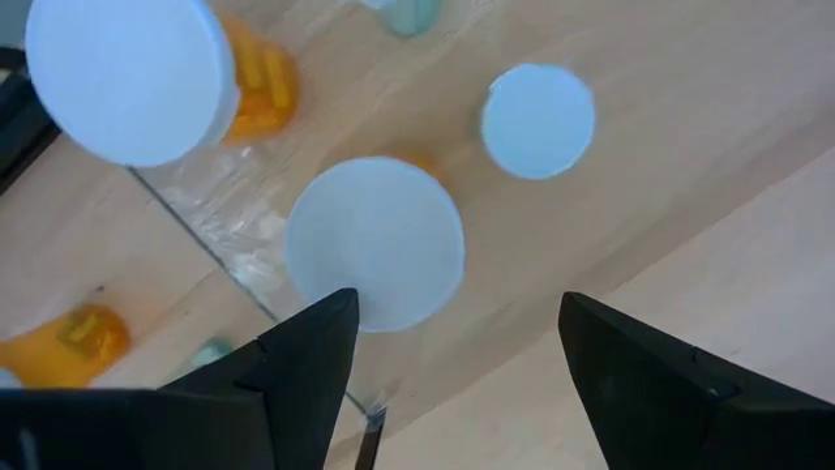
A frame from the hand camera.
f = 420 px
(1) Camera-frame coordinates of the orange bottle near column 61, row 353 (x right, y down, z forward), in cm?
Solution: [-18.8, 6.0, 21.8]
